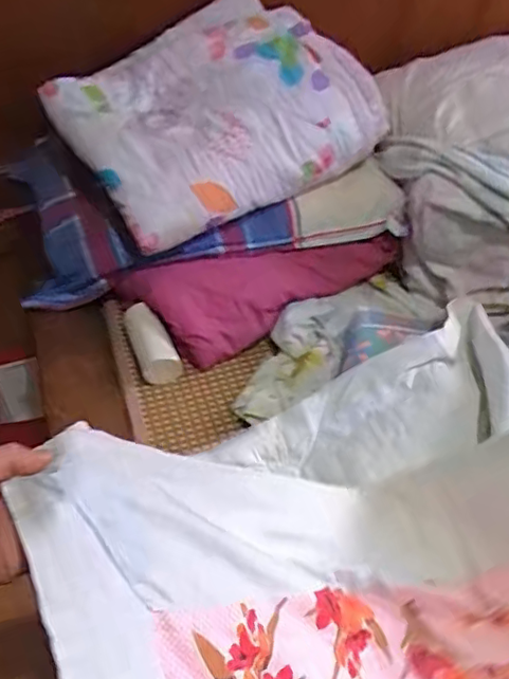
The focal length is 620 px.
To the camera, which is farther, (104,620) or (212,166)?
(212,166)

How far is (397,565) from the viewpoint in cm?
62.4

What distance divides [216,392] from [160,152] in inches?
14.70

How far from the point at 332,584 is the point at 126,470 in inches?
10.57

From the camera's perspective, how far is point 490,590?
0.61 metres

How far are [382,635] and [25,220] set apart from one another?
99.2 centimetres

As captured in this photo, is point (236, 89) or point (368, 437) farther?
point (236, 89)

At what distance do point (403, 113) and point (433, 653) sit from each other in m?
0.92

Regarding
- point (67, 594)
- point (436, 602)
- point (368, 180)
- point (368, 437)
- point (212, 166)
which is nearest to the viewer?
point (67, 594)

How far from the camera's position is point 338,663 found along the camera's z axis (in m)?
0.53

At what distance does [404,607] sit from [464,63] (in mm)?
913

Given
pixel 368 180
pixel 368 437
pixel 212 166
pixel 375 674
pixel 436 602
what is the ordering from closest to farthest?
pixel 375 674 → pixel 436 602 → pixel 368 437 → pixel 212 166 → pixel 368 180

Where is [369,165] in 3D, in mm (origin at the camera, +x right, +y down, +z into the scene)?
(198, -292, 1085)

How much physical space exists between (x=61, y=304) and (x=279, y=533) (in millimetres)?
601

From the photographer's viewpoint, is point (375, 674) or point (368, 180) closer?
point (375, 674)

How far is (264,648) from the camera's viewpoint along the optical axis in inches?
18.47

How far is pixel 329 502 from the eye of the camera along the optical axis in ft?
2.11

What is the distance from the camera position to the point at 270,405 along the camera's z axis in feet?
2.84

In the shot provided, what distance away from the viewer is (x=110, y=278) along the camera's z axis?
40.19 inches

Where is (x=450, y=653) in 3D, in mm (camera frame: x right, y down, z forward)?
(206, 330, 610)

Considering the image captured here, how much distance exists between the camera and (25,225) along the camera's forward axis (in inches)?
48.27

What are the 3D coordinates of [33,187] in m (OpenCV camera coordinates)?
(-0.400, -0.270, 1.172)

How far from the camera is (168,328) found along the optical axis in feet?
3.07
